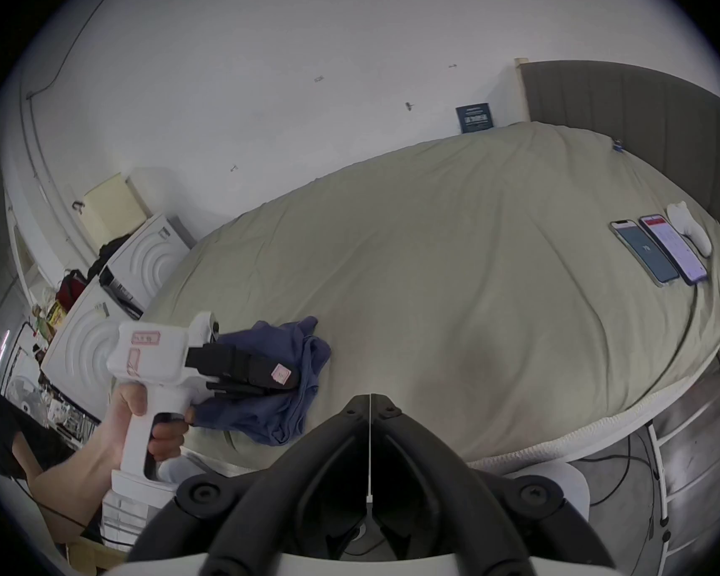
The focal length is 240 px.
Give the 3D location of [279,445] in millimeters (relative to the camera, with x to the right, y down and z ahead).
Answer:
(-92, 173, 218)

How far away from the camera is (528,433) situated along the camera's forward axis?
5.56 inches

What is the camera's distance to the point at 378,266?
37.0 cm

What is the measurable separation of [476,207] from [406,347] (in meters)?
0.300

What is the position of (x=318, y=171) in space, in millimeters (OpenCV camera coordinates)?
(-220, -610, 1144)

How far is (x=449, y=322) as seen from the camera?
25.3cm

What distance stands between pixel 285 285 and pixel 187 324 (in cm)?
34.4

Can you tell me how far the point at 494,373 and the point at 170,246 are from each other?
1.715 metres

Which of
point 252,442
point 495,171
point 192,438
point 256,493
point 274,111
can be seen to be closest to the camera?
point 256,493

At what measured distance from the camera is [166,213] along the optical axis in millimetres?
1304

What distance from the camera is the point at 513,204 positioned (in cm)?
35.3

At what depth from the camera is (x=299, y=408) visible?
23.0 centimetres

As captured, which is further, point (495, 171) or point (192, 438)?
point (495, 171)

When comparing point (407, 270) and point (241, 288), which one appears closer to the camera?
point (407, 270)

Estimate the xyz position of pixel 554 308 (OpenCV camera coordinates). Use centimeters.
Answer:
(21.4, 2.1, 20.4)

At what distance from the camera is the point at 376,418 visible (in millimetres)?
83

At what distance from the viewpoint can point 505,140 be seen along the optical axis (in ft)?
1.952

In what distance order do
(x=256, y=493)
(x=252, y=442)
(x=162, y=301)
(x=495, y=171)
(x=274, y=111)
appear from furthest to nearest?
1. (x=274, y=111)
2. (x=162, y=301)
3. (x=495, y=171)
4. (x=252, y=442)
5. (x=256, y=493)

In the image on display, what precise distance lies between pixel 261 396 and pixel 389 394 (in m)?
0.134

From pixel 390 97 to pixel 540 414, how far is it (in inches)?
48.58

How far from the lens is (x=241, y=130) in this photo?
0.981 meters

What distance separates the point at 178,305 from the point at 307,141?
0.940 metres

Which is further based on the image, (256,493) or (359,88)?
(359,88)
